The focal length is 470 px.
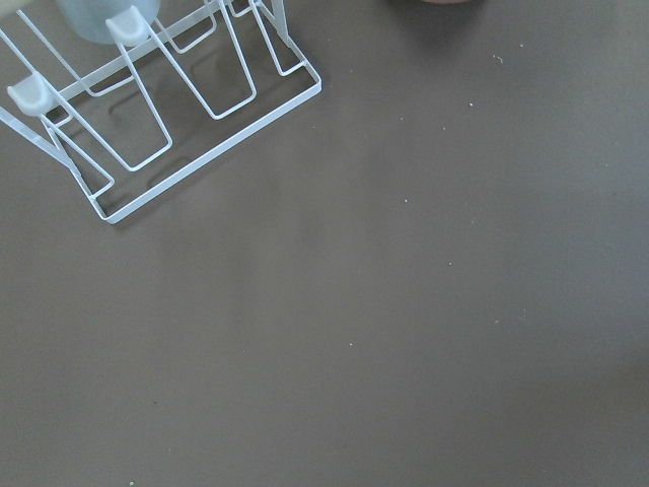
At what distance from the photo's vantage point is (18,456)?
375mm

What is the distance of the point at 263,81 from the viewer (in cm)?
43.9

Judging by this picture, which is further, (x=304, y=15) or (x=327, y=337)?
(x=304, y=15)

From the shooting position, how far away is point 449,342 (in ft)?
1.272

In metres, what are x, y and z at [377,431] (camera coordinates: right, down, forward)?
(0.042, 0.147, 0.374)

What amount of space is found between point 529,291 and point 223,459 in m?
0.284

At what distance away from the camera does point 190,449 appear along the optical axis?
374 millimetres

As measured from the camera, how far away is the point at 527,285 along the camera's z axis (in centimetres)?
39.6

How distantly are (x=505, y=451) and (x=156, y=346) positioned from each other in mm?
293

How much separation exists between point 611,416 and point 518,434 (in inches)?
3.02

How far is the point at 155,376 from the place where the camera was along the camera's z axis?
386 mm

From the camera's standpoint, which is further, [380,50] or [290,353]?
[380,50]

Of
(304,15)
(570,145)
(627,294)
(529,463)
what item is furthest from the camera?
(304,15)

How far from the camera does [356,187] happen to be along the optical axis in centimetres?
41.7

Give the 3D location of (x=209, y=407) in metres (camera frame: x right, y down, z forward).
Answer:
(-0.093, 0.130, 0.380)

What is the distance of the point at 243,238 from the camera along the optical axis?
40.9 cm

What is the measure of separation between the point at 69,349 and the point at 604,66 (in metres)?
0.539

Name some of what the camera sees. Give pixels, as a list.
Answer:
- wire rack [153,113]
